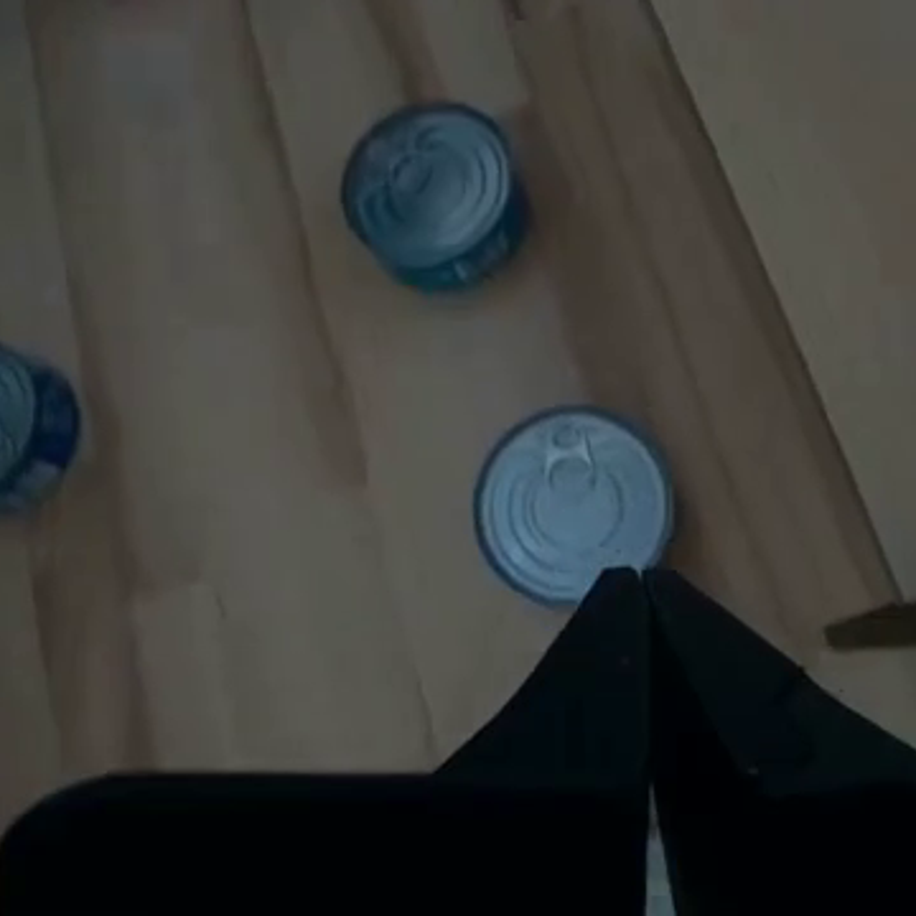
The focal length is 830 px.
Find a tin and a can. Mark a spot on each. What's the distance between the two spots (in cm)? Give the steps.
Tin: pixel (573, 487), depth ≈ 35.3 cm
Can: pixel (433, 194), depth ≈ 39.2 cm
Offset in the image plane ≈ 15.3 cm
Depth offset = 39.2 − 35.3 = 3.9 cm
Total distance = √(offset in the image plane² + depth offset²) = √(15.3² + 3.9²) = 15.8 cm
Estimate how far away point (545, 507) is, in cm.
35.3
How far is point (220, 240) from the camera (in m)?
0.443
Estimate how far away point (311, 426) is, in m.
0.411
